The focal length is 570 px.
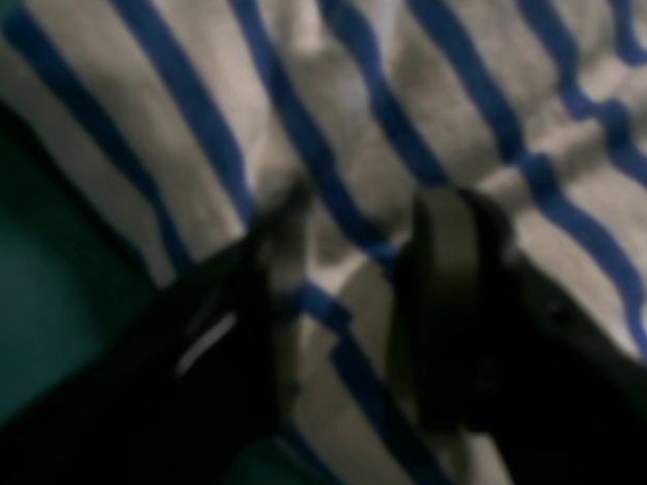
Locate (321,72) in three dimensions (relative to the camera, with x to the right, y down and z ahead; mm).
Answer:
(0, -35, 121)

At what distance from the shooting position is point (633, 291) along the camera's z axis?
0.131 metres

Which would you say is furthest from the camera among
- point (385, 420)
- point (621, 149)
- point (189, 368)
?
point (621, 149)

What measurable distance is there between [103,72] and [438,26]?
2.71 inches

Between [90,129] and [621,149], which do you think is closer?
[90,129]

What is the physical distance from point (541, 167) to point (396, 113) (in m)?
0.037

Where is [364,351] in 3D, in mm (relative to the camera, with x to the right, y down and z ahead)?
(8, 21, 110)

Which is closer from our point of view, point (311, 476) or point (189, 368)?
point (189, 368)

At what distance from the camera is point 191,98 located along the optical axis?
11.0cm

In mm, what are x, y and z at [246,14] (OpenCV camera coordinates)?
(-14, -44, 116)

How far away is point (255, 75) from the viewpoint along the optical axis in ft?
0.384

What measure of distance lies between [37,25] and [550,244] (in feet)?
0.363

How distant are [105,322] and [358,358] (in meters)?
0.052

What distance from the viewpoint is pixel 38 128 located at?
11.0cm

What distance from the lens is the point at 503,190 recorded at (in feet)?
0.427

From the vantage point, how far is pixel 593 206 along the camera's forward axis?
0.133 meters

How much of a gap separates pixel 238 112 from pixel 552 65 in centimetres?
7.6

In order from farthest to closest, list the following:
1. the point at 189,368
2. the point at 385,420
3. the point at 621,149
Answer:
the point at 621,149, the point at 385,420, the point at 189,368

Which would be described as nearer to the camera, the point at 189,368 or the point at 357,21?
the point at 189,368

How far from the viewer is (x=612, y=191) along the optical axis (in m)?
0.135

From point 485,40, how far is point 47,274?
10.4cm

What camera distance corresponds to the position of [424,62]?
0.414 feet

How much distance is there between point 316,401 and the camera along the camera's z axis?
109mm
